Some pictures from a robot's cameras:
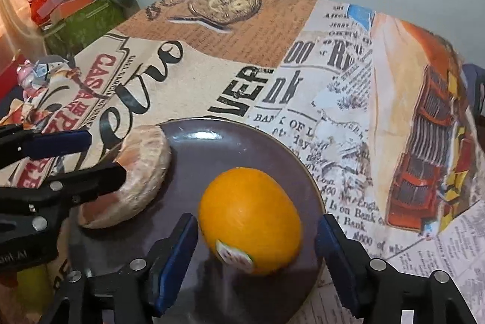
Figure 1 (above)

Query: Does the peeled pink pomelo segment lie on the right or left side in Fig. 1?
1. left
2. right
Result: 1
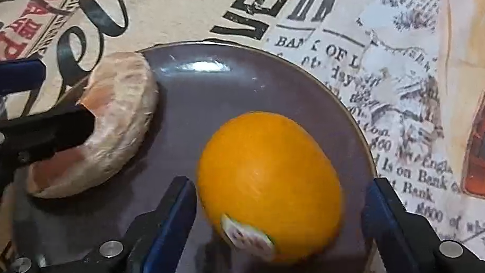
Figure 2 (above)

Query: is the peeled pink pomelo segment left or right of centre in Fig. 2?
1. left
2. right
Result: 1
